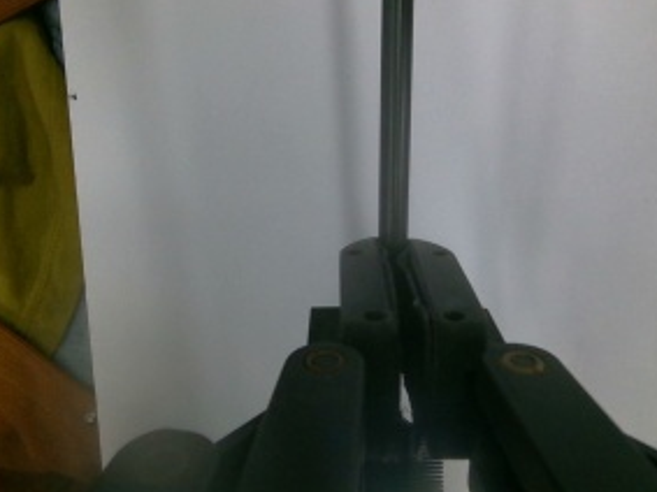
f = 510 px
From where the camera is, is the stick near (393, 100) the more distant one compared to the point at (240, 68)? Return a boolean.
false
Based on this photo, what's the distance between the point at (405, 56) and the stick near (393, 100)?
Looks like 0.8 cm.
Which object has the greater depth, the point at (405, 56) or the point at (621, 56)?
The point at (621, 56) sits farther back.
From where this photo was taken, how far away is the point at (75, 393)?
It's roughly 24.1 cm from the lens.
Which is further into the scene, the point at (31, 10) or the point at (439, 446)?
The point at (31, 10) is the farther one.
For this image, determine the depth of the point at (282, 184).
16.2 cm.
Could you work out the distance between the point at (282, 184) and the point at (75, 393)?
Best guess: 15.9 cm.
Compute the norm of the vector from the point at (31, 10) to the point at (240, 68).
About 14.8 cm.
